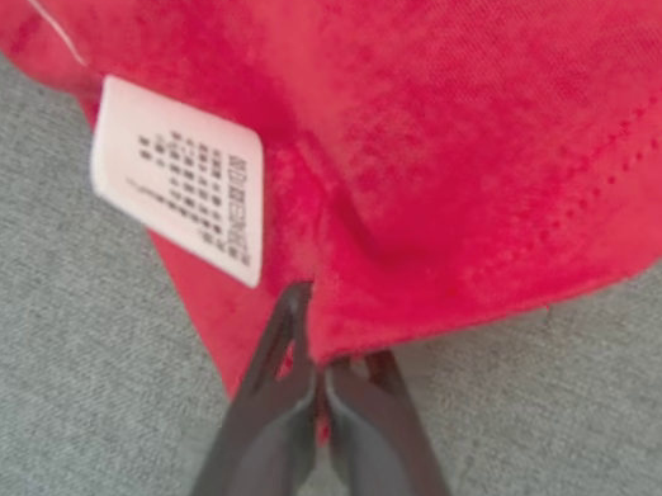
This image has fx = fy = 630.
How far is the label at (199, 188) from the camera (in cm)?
8.9
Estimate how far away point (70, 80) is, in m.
0.096
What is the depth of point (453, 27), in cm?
8.6
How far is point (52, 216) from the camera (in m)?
0.123
